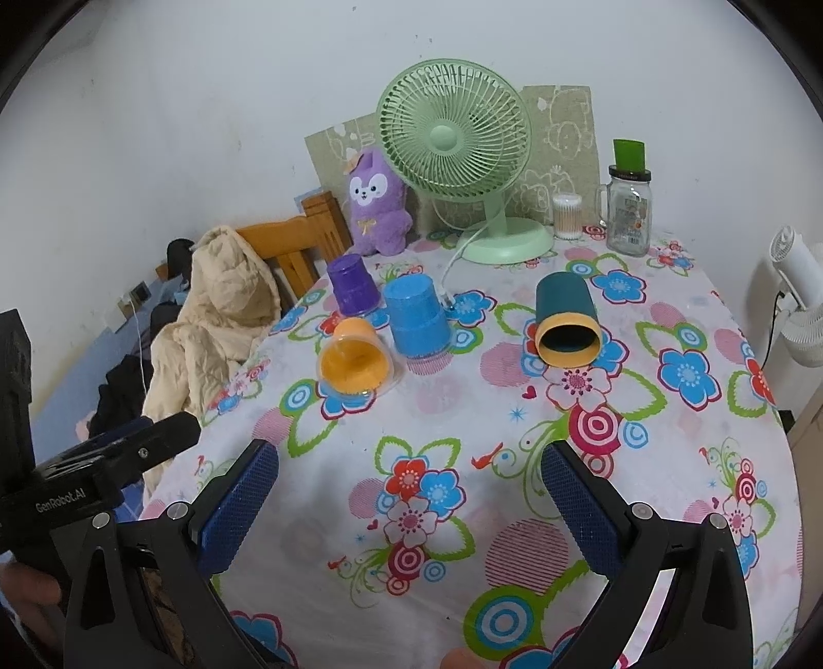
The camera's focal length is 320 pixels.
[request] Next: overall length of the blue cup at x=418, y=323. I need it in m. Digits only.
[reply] 0.091
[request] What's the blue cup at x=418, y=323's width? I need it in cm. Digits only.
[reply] 6.0
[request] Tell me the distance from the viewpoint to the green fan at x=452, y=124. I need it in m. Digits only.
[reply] 0.314
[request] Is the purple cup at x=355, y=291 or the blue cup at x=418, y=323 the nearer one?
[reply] blue cup
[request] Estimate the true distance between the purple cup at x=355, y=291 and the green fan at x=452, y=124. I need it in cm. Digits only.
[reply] 26.3
